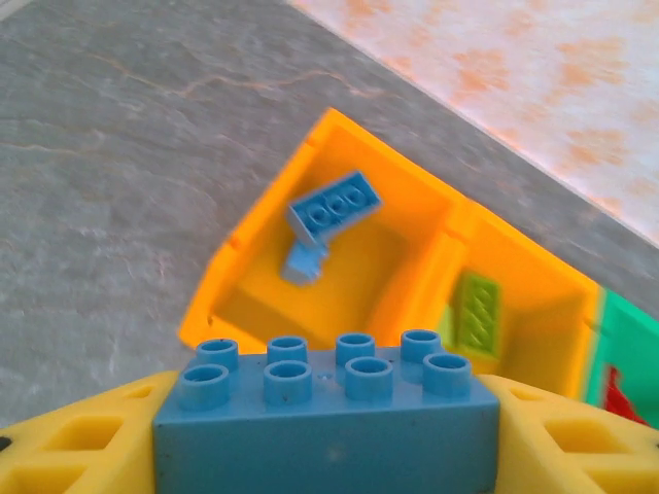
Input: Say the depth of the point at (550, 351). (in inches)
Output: 11.6 in or so.
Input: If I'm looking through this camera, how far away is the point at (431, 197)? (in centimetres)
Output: Depth: 29.2 cm.
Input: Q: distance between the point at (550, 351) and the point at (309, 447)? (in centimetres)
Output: ~28.5 cm
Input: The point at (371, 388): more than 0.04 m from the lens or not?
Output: yes
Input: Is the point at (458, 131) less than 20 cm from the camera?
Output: no
